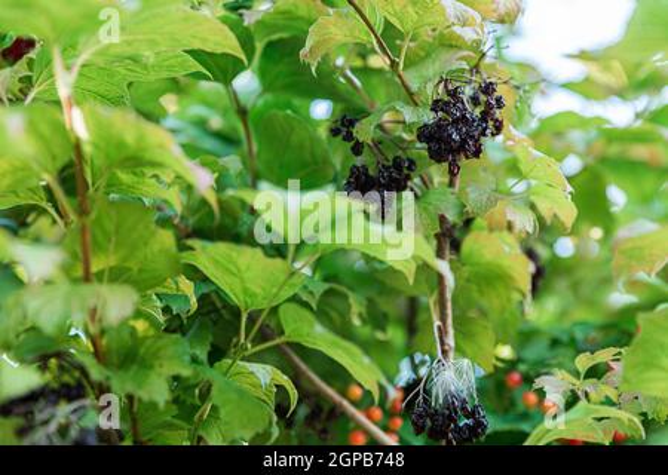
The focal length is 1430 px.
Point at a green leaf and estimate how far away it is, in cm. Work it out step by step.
Location: (137, 150)
Opposite edges: (86, 128), (213, 183)
Size in pixels = √((213 - 86)² + (183 - 128)²) = 138 px
Real size ≈ 6.9 cm
Depth = focal length × real size / size in pixels = 1430 × 6.9 / 138 = 71.5 cm
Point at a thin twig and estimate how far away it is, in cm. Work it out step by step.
Location: (80, 192)
Opposite edges: (57, 49), (101, 361)
Size in pixels = √((101 - 57)² + (361 - 49)²) = 315 px
Real size ≈ 15.6 cm
Depth = focal length × real size / size in pixels = 1430 × 15.6 / 315 = 70.8 cm
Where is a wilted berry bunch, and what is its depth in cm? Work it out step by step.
Location: (462, 122)
Opposite edges: (432, 159), (493, 82)
Size in pixels = √((493 - 432)² + (159 - 82)²) = 98 px
Real size ≈ 6.1 cm
Depth = focal length × real size / size in pixels = 1430 × 6.1 / 98 = 89.0 cm
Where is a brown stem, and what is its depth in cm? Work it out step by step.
Location: (444, 284)
Opposite edges: (446, 358), (452, 174)
Size in pixels = √((452 - 446)² + (358 - 174)²) = 184 px
Real size ≈ 12.5 cm
Depth = focal length × real size / size in pixels = 1430 × 12.5 / 184 = 97.1 cm
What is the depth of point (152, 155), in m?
0.719
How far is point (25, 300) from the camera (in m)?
0.694
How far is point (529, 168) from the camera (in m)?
0.948
